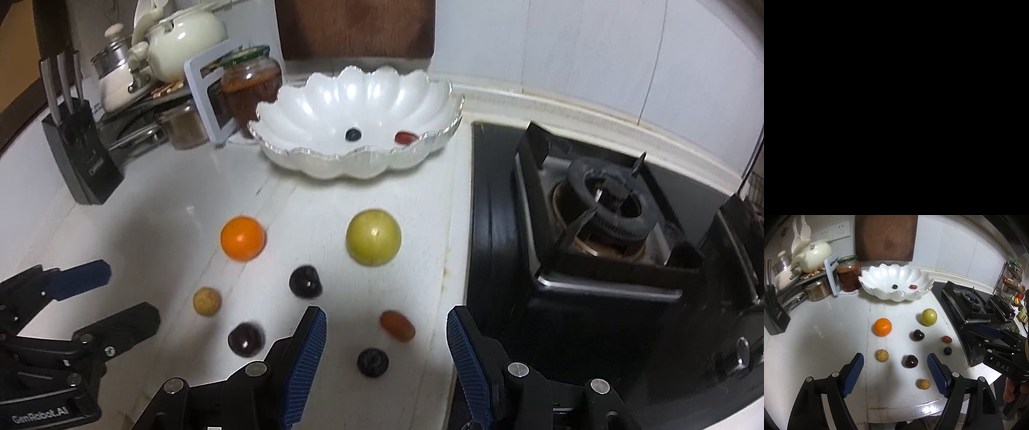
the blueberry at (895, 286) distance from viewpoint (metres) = 0.38
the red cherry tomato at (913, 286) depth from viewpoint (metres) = 0.38
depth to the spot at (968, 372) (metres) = 0.19
